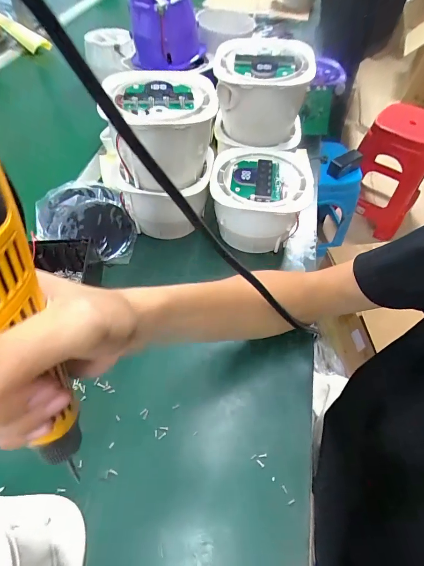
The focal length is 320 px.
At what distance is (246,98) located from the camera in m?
0.436

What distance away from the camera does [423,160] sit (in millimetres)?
1365

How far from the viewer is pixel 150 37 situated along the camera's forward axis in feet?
2.091

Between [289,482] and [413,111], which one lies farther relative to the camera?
[413,111]

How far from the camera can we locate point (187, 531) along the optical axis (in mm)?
341

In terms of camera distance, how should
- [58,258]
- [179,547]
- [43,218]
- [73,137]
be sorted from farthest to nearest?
[73,137]
[43,218]
[58,258]
[179,547]

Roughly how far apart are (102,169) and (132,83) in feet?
0.801

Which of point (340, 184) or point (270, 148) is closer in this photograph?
point (270, 148)

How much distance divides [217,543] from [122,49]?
885 millimetres

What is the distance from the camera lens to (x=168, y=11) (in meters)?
0.567

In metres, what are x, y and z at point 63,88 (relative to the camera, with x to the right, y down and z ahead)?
(-0.452, -0.591, 0.971)

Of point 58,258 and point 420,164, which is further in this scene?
point 420,164

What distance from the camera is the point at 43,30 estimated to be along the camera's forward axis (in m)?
0.908

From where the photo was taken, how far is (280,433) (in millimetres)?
377

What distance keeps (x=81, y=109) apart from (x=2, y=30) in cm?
24.9

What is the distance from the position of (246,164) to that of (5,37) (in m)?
0.864

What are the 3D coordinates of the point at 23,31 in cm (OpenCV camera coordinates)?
(-48.7, -64.7, 82.3)

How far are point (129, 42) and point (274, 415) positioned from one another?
758mm

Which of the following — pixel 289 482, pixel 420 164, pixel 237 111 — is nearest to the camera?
pixel 289 482

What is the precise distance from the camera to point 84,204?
1.627ft

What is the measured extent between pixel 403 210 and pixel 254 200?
1.382 m

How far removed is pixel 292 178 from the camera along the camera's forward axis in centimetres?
44.8

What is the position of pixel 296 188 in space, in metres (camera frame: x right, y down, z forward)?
(0.116, -0.129, 0.438)
